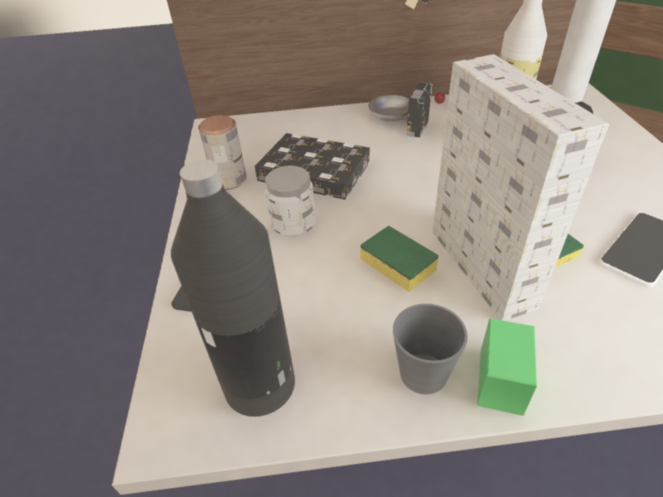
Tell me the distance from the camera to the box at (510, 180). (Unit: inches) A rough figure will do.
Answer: 21
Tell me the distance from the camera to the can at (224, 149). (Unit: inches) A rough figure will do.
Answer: 33
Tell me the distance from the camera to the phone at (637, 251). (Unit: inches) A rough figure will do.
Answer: 28
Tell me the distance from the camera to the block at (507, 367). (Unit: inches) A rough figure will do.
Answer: 20
